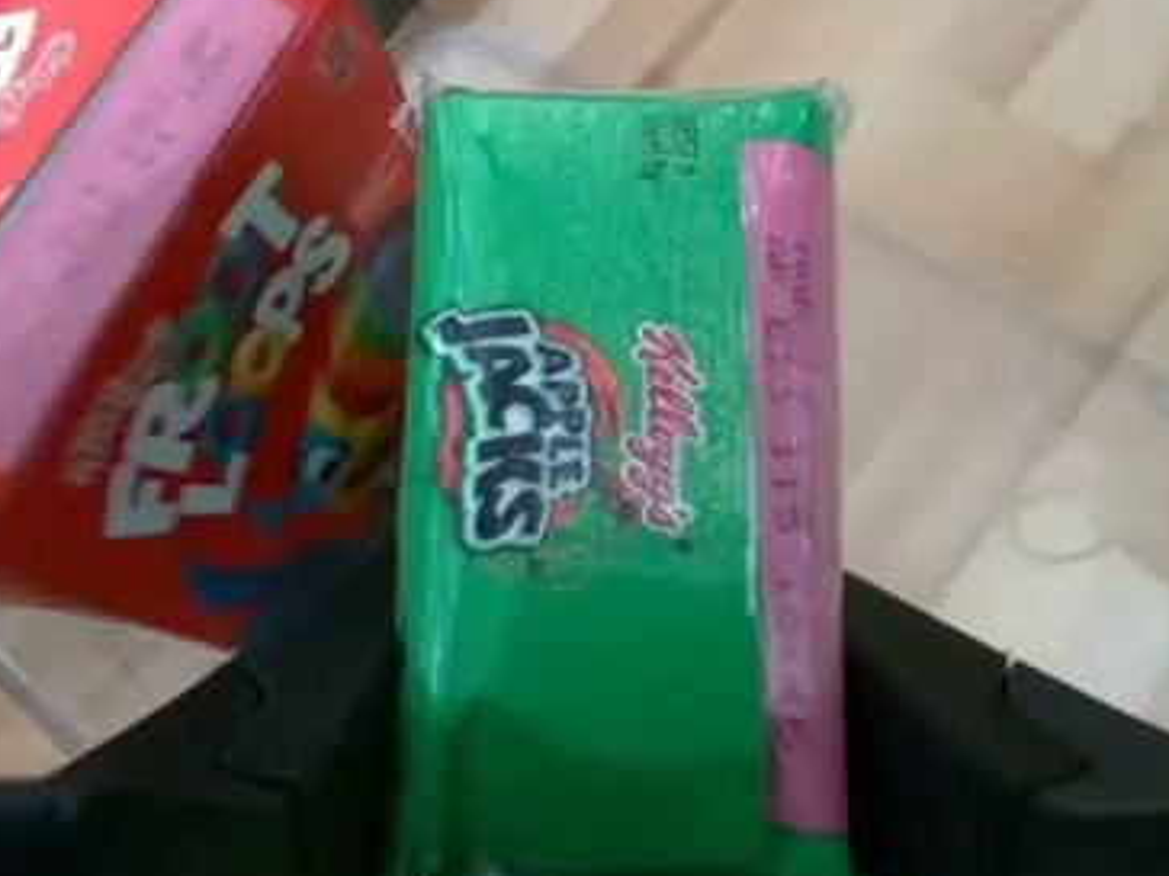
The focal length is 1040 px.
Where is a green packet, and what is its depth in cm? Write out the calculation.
Pixel: (621, 434)
Edge pixels: (402, 533), (836, 529)
Size in the image = √((836 - 402)² + (533 - 529)²) = 434 px
Physical size ≈ 3.2 cm
Depth = focal length × physical size / size in the image = 1040 × 3.2 / 434 = 7.7 cm
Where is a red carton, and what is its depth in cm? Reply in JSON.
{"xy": [62, 367], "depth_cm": 9.2}
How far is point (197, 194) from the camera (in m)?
0.097
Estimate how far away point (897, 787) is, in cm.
7.2
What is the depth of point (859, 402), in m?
0.207
